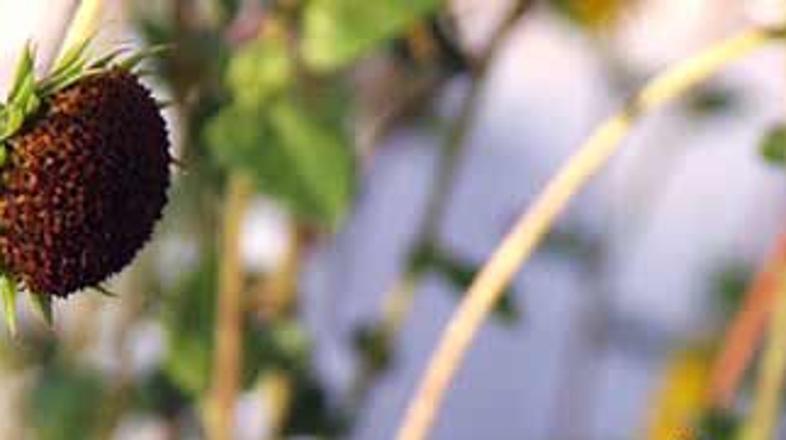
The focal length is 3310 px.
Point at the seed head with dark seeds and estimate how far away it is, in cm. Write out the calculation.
Location: (59, 178)
Edges: (3, 312), (127, 59)
Size in the image = sqrt((127 - 3)**2 + (312 - 59)**2) = 282 px
Physical size ~ 3.3 cm
Distance from the camera = focal length * physical size / size in the image = 3310 * 3.3 / 282 = 38.7 cm
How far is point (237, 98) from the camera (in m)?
0.509
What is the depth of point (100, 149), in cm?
38.2
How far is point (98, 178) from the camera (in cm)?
38.1
